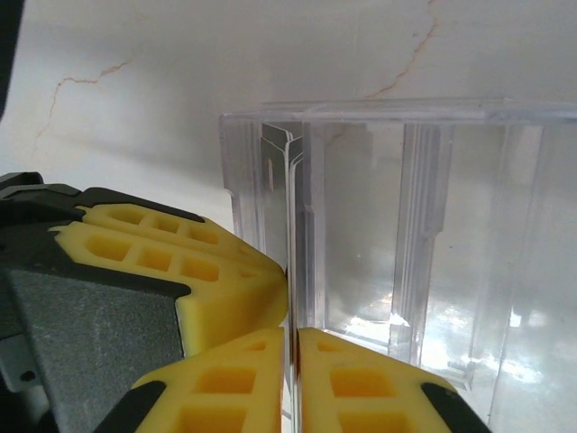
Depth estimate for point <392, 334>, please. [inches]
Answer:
Roughly 5.8 inches
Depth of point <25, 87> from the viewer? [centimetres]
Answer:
Roughly 24.0 centimetres
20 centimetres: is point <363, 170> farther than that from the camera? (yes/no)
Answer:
No
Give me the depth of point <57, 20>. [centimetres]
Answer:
Roughly 20.4 centimetres
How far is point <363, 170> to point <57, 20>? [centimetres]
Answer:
Roughly 20.1 centimetres
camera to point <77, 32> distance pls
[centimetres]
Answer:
Roughly 19.8 centimetres
